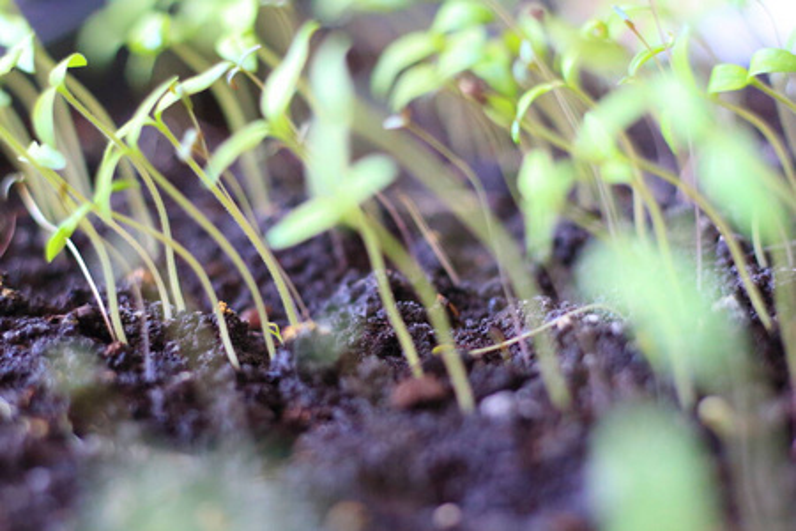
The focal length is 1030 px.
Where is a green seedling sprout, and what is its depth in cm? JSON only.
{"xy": [338, 177], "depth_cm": 11.8}
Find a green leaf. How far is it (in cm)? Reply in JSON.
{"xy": [542, 199], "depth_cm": 12.4}
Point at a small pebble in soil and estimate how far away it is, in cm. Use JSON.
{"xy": [418, 393], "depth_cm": 13.1}
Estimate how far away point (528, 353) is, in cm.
14.8
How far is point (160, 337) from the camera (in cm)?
15.8
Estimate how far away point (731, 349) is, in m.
0.134
